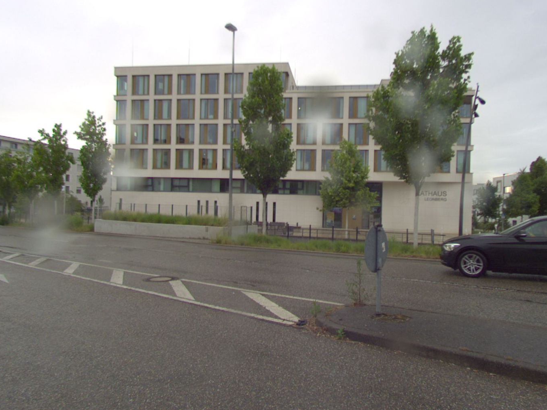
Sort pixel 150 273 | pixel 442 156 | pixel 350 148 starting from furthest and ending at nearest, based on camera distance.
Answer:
pixel 350 148
pixel 442 156
pixel 150 273

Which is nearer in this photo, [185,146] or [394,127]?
[394,127]

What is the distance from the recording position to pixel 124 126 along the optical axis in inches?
2188

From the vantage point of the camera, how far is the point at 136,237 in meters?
21.5

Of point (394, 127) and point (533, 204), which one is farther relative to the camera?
point (533, 204)

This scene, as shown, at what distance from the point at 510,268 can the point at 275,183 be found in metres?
11.1

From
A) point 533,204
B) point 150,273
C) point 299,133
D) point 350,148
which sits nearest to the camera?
point 150,273

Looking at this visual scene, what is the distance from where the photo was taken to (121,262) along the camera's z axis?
12131 millimetres

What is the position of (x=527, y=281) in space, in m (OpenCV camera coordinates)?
(5.29, 1.55, 8.35)

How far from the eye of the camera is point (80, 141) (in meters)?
25.6

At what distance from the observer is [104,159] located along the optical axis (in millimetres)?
25765

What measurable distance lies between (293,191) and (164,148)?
18.1 m

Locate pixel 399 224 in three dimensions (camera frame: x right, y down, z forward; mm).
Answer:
(16087, 2433, 51099)

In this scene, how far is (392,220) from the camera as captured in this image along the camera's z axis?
51477 mm

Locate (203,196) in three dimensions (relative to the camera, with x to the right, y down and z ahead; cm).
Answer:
(-925, -108, 5363)

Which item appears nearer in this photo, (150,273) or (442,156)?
(150,273)

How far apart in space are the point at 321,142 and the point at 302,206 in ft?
27.6

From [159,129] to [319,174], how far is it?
883 inches

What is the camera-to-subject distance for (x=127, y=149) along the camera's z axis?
55206mm

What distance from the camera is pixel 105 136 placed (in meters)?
26.3

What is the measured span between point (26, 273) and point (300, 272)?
21.6 ft

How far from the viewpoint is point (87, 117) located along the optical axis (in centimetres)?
2561

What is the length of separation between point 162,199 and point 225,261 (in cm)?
4413
